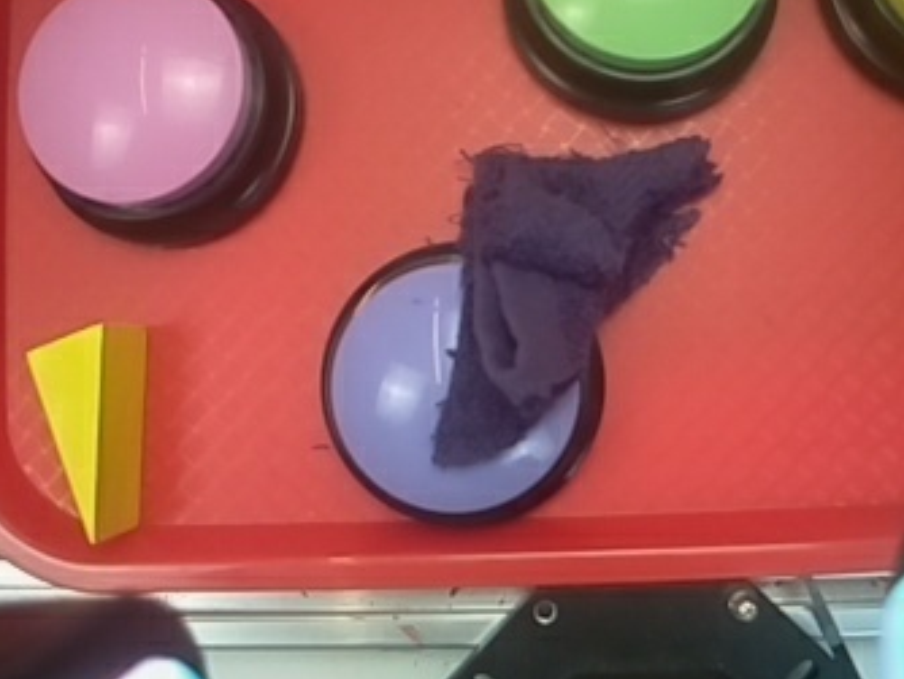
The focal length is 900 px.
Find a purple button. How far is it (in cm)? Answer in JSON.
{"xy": [136, 66], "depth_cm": 24.9}
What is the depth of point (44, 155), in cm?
24.8
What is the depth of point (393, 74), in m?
0.29
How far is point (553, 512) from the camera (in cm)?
28.1
